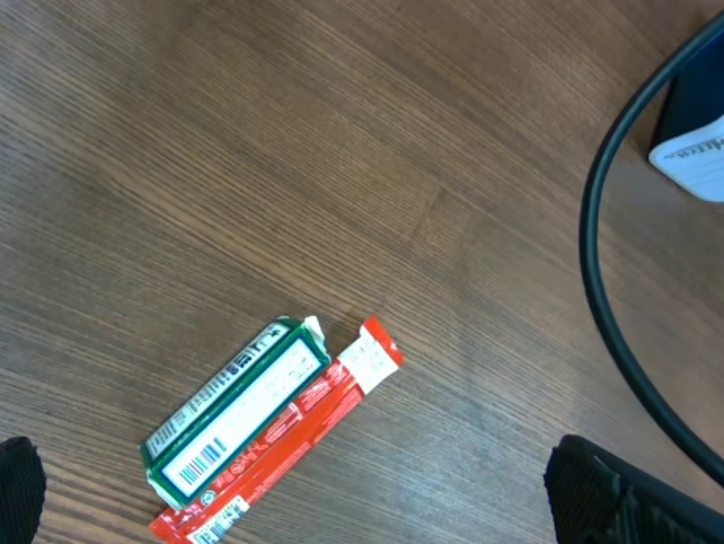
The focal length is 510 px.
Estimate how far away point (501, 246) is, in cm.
31.9
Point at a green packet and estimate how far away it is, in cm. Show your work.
Position in the image: (197, 442)
Edge pixels: (153, 485), (319, 327)
Size in the image = √((319 − 153)² + (485 − 327)²) = 229 px
Real size ≈ 10.0 cm
Distance from the camera = focal length × real size / size in the image = 510 × 10.0 / 229 = 22.3 cm
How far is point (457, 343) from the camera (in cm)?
30.8
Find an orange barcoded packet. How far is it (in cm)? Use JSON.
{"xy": [190, 529], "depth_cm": 24.6}
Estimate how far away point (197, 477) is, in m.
0.220
